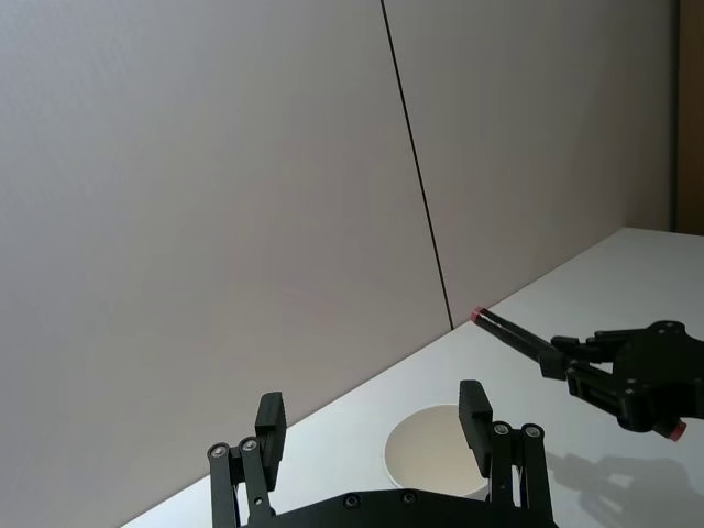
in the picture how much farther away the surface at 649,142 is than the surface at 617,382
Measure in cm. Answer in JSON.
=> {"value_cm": 56.0}
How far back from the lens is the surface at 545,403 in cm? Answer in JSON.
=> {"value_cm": 46.0}
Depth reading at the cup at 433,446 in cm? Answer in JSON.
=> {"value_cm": 33.0}
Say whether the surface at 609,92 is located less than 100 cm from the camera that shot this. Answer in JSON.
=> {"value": true}
